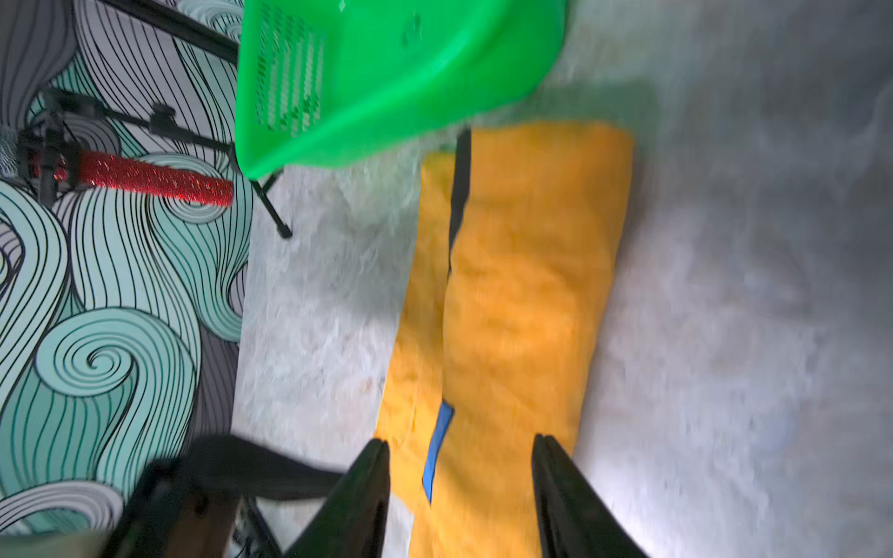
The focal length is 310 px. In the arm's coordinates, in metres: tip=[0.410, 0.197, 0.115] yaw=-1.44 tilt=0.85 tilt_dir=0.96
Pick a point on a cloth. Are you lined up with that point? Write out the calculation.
Cloth: at (507, 299)
Going straight down, the gripper lands at: (554, 395)
Gap right in the image ≈ -0.020 m
Gap up in the image ≈ 0.045 m
Image right, in the arm's axes = (cos(yaw), sin(yaw)) = (cos(-1.44), sin(-1.44)) = (0.130, -0.991)
Image up, in the arm's axes = (-sin(yaw), cos(yaw)) = (0.991, 0.130)
Move = gap right × image right + gap up × image up = -0.020 × (0.130, -0.991) + 0.045 × (0.991, 0.130) = (0.042, 0.026) m
Goal = tip + move = (0.410, 0.197) + (0.042, 0.026) = (0.452, 0.223) m
Length of the move = √(0.042² + 0.026²) = 0.049 m
Lined up (within 0.02 m)? 0.049 ≥ 0.02, so no
